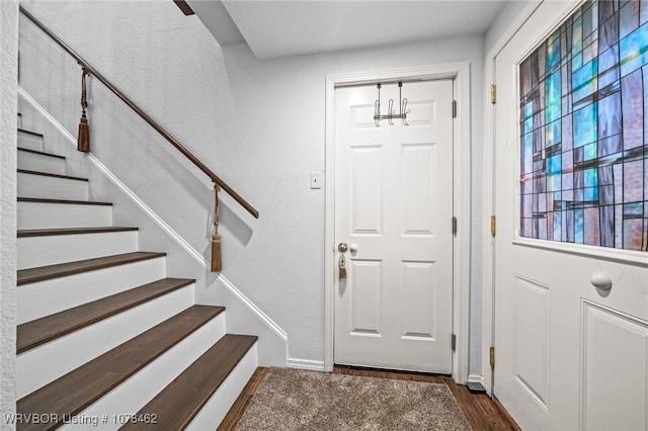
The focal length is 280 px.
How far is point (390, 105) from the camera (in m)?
1.880
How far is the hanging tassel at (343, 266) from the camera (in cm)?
193.5
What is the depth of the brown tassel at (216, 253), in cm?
195.3
